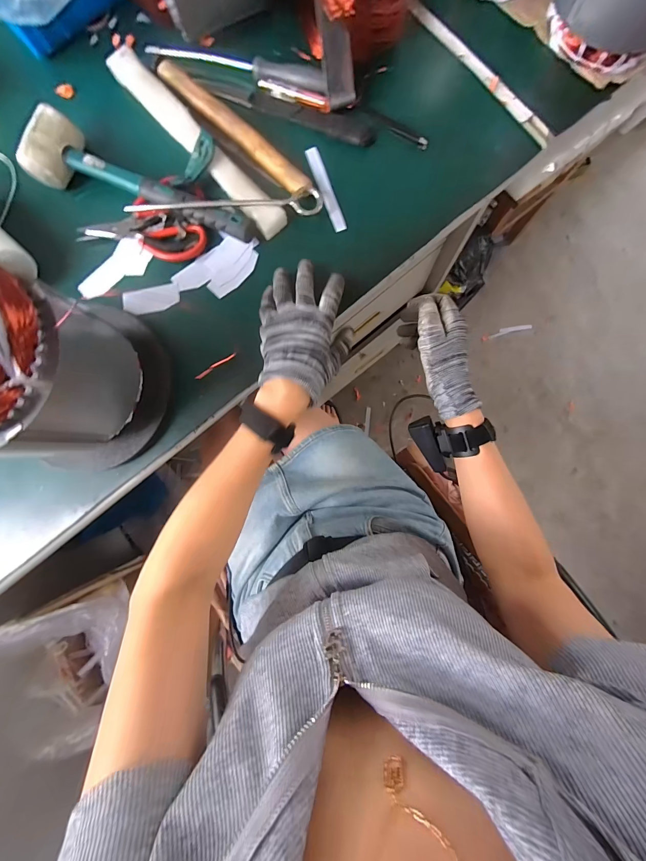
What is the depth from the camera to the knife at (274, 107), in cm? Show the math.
Opposite edges: (194, 79), (376, 134)
Real size across the view ≈ 23.3 cm
Size in pixels = √((376 - 194)² + (134 - 79)²) = 190 px
Focal length ≈ 320 px
Distance from the camera = focal length × real size / size in pixels = 320 × 23.3 / 190 = 39.2 cm
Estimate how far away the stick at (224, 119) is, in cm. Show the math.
Opposite edges: (159, 62), (305, 191)
Real size across the view ≈ 23.6 cm
Size in pixels = √((305 - 159)² + (191 - 62)²) = 195 px
Distance from the camera = focal length × real size / size in pixels = 320 × 23.6 / 195 = 38.7 cm
